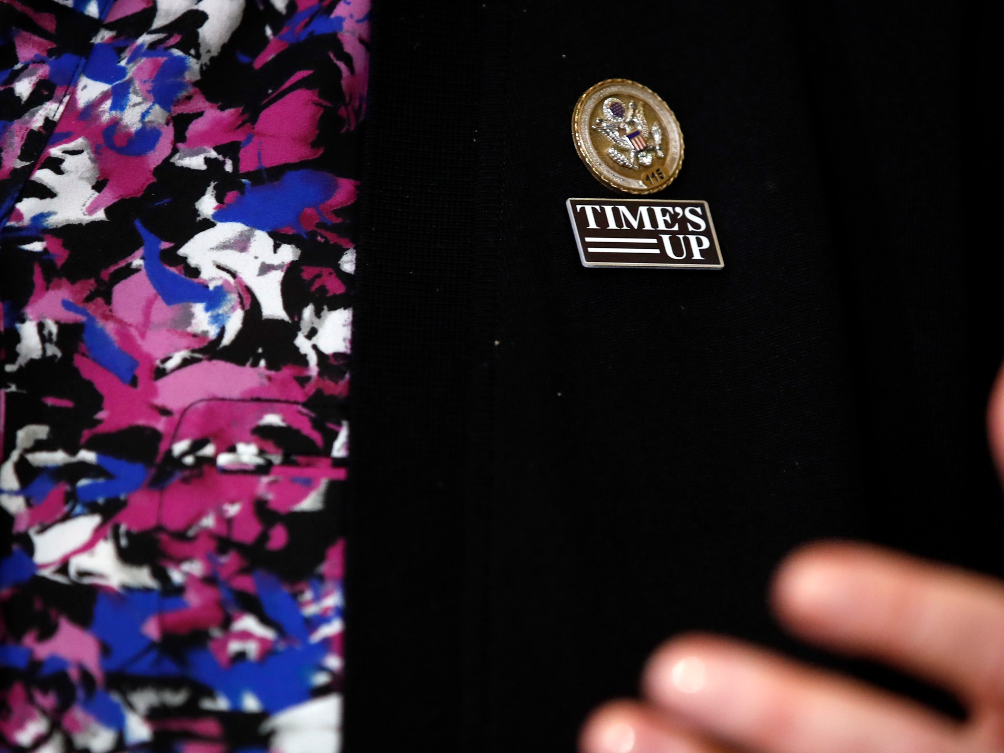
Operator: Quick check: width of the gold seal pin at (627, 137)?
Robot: 2.1 cm
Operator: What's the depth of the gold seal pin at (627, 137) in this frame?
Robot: 19.0 cm
